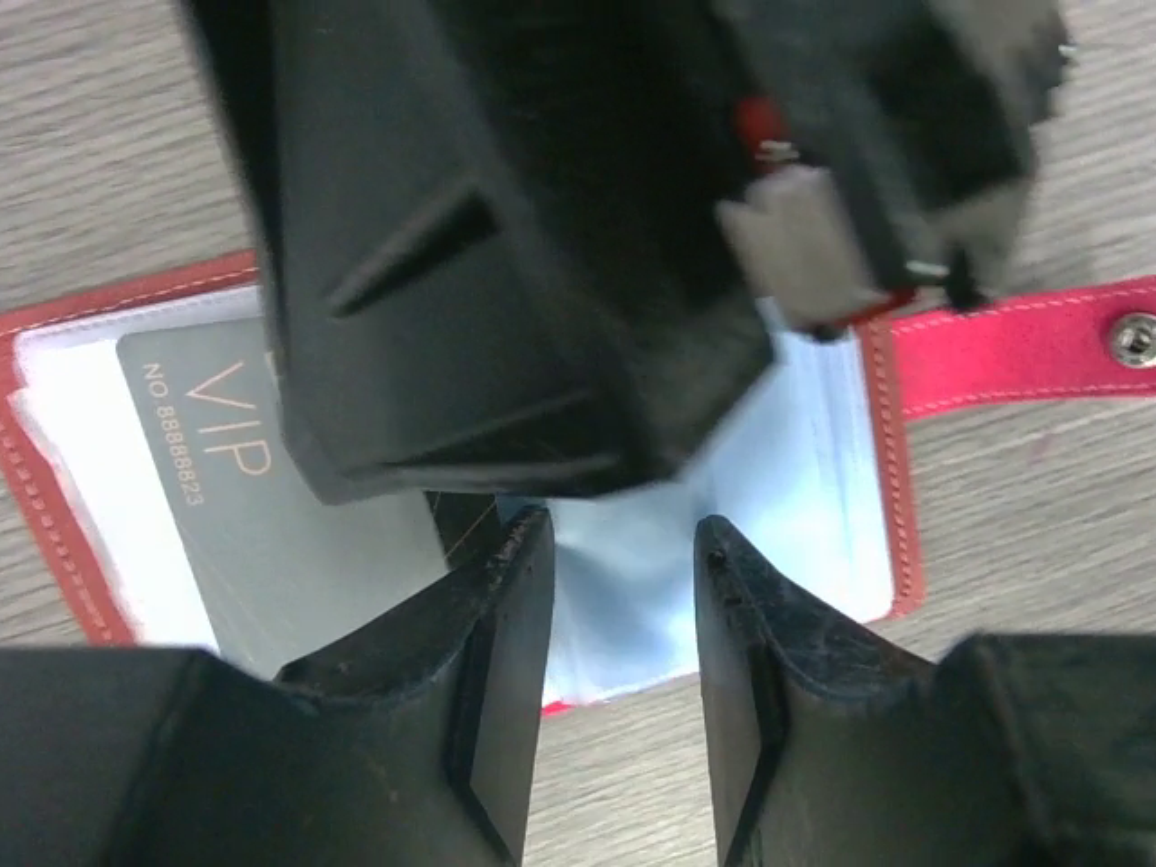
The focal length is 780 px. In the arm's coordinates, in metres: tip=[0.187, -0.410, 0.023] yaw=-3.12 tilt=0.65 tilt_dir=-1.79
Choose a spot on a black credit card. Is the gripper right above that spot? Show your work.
Black credit card: at (304, 564)
Going straight down, the gripper lands at: (612, 518)
Error right in the image ≈ -0.058 m
Error up in the image ≈ -0.004 m
Image right, in the arm's axes = (cos(yaw), sin(yaw)) = (cos(-3.12), sin(-3.12)) = (-1.000, -0.022)
Image up, in the arm's axes = (-sin(yaw), cos(yaw)) = (0.022, -1.000)
Move = error right × image right + error up × image up = -0.058 × (-1.000, -0.022) + (-0.004) × (0.022, -1.000) = (0.058, 0.005) m
Target = tip + move = (0.187, -0.410) + (0.058, 0.005) = (0.245, -0.405) m
Distance to move = √(0.058² + 0.005²) = 0.058 m
Lined up (within 0.02 m)? 0.058 ≥ 0.02, so no
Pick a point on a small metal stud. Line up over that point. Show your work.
Small metal stud: at (1140, 335)
Going straight down, the gripper lands at: (612, 518)
Error right in the image ≈ 0.090 m
Error up in the image ≈ 0.038 m
Image right, in the arm's axes = (cos(yaw), sin(yaw)) = (cos(-3.12), sin(-3.12)) = (-1.000, -0.022)
Image up, in the arm's axes = (-sin(yaw), cos(yaw)) = (0.022, -1.000)
Move = error right × image right + error up × image up = 0.090 × (-1.000, -0.022) + 0.038 × (0.022, -1.000) = (-0.089, -0.040) m
Target = tip + move = (0.187, -0.410) + (-0.089, -0.040) = (0.098, -0.450) m
Distance to move = √((-0.089)² + (-0.040)²) = 0.098 m
Already lined up (within 0.02 m)? 0.098 ≥ 0.02, so no
